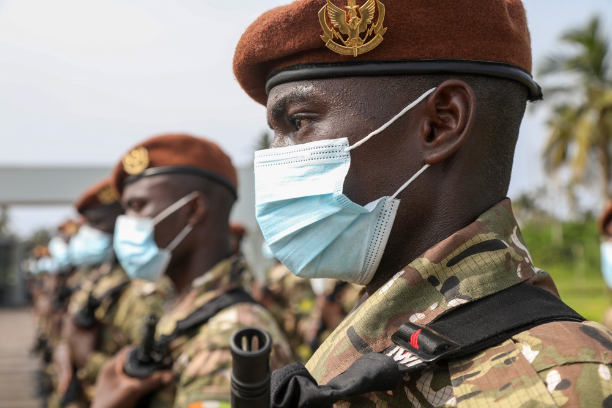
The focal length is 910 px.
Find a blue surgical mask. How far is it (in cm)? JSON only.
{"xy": [322, 209], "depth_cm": 74.4}
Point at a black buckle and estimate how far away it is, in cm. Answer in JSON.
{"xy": [424, 342], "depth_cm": 65.4}
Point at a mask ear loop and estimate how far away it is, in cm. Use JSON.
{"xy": [391, 120], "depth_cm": 72.5}
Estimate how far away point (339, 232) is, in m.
0.745
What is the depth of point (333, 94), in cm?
73.5
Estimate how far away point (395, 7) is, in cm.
72.4
